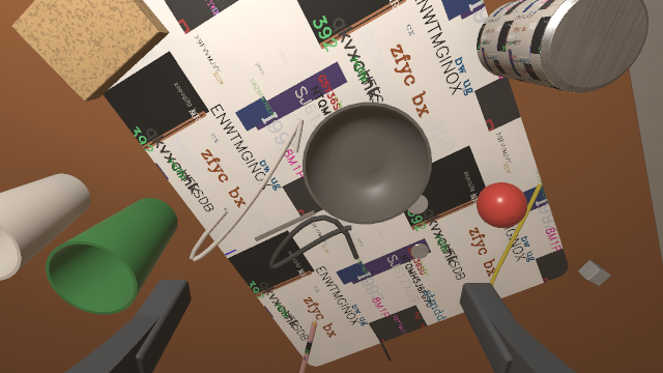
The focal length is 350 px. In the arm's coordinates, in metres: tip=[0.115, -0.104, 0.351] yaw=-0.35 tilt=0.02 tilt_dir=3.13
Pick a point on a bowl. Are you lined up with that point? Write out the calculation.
Bowl: pixel (367, 163)
Going straight down, the gripper lands at: (334, 122)
Offset right in the picture ≈ 0.037 m
Offset up in the picture ≈ -0.048 m
Picture right, in the arm's axes = (cos(yaw), sin(yaw)) = (cos(-0.35), sin(-0.35)) = (0.939, -0.343)
Picture up, in the arm's axes = (-sin(yaw), cos(yaw)) = (0.343, 0.939)
Move = offset right · picture right + offset up · picture up = 0.037 · (0.939, -0.343) + (-0.048) · (0.343, 0.939) = (0.018, -0.058) m
Target = tip + move = (0.115, -0.104) + (0.018, -0.058) = (0.133, -0.162) m
Length of the move = √(0.018² + (-0.058)²) = 0.061 m
Lined up (within 0.02 m)? 0.061 ≥ 0.02, so no
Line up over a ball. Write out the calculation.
Ball: pixel (501, 205)
Going straight down, the gripper lands at: (334, 122)
Offset right in the picture ≈ 0.170 m
Offset up in the picture ≈ -0.076 m
Picture right, in the arm's axes = (cos(yaw), sin(yaw)) = (cos(-0.35), sin(-0.35)) = (0.939, -0.343)
Picture up, in the arm's axes = (-sin(yaw), cos(yaw)) = (0.343, 0.939)
Move = offset right · picture right + offset up · picture up = 0.170 · (0.939, -0.343) + (-0.076) · (0.343, 0.939) = (0.134, -0.130) m
Target = tip + move = (0.115, -0.104) + (0.134, -0.130) = (0.249, -0.234) m
Length of the move = √(0.134² + (-0.130)²) = 0.187 m
Lined up to begin with (within 0.02 m)? 0.187 ≥ 0.02, so no
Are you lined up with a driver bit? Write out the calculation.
Driver bit: pixel (285, 225)
Going straight down, the gripper lands at: (334, 122)
Offset right in the picture ≈ -0.056 m
Offset up in the picture ≈ -0.127 m
Picture right, in the arm's axes = (cos(yaw), sin(yaw)) = (cos(-0.35), sin(-0.35)) = (0.939, -0.343)
Picture up, in the arm's axes = (-sin(yaw), cos(yaw)) = (0.343, 0.939)
Move = offset right · picture right + offset up · picture up = -0.056 · (0.939, -0.343) + (-0.127) · (0.343, 0.939) = (-0.096, -0.100) m
Target = tip + move = (0.115, -0.104) + (-0.096, -0.100) = (0.019, -0.204) m
Length of the move = √((-0.096)² + (-0.100)²) = 0.139 m
Lined up (within 0.02 m)? 0.139 ≥ 0.02, so no
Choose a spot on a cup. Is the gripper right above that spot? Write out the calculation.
Cup: pixel (101, 270)
Going straight down, the gripper lands at: (334, 122)
Offset right in the picture ≈ -0.238 m
Offset up in the picture ≈ -0.147 m
Picture right, in the arm's axes = (cos(yaw), sin(yaw)) = (cos(-0.35), sin(-0.35)) = (0.939, -0.343)
Picture up, in the arm's axes = (-sin(yaw), cos(yaw)) = (0.343, 0.939)
Move = offset right · picture right + offset up · picture up = -0.238 · (0.939, -0.343) + (-0.147) · (0.343, 0.939) = (-0.274, -0.056) m
Target = tip + move = (0.115, -0.104) + (-0.274, -0.056) = (-0.159, -0.160) m
Length of the move = √((-0.274)² + (-0.056)²) = 0.280 m
Lined up (within 0.02 m)? 0.280 ≥ 0.02, so no
